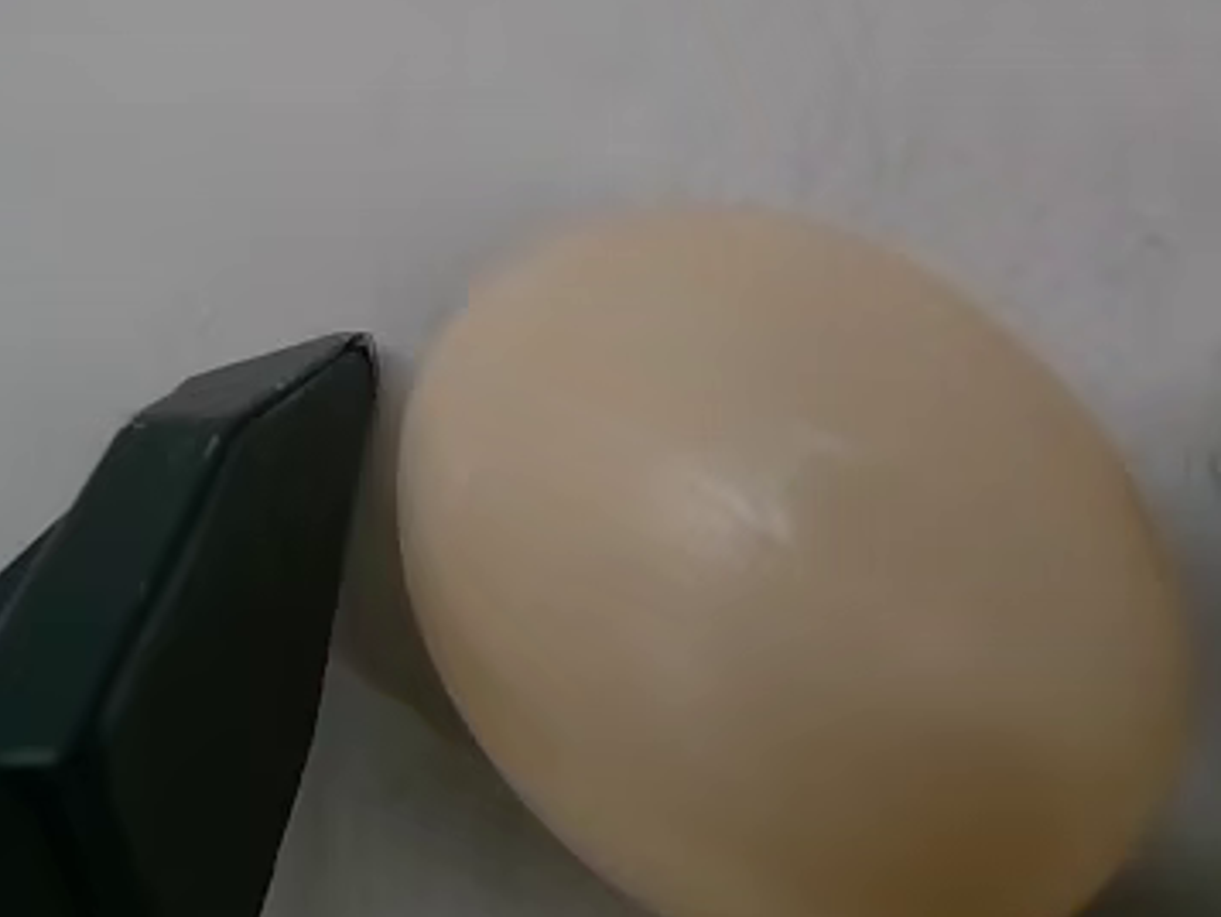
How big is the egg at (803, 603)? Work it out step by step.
Real span ≈ 4.9 cm
Opposite edges: (485, 285), (1092, 892)
Span in the image = √((1092 - 485)² + (892 - 285)²) = 858 px
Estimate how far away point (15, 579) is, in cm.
6.9
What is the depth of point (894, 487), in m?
0.07
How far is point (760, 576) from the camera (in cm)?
6.8
